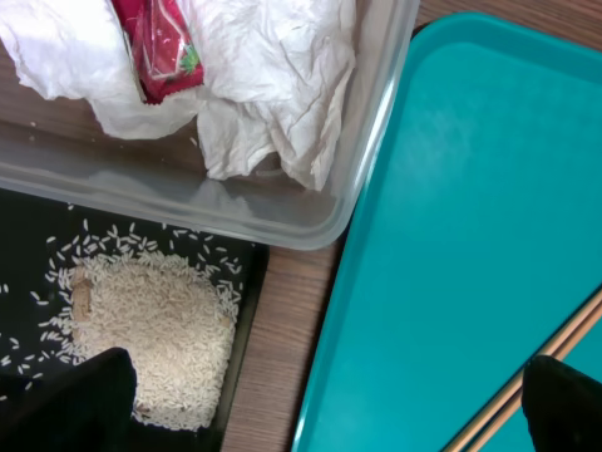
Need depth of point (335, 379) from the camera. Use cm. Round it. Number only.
30

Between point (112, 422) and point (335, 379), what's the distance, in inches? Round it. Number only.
9

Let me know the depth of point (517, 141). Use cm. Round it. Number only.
27

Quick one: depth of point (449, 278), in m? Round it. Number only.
0.29

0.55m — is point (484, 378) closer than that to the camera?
yes

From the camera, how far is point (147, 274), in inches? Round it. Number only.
11

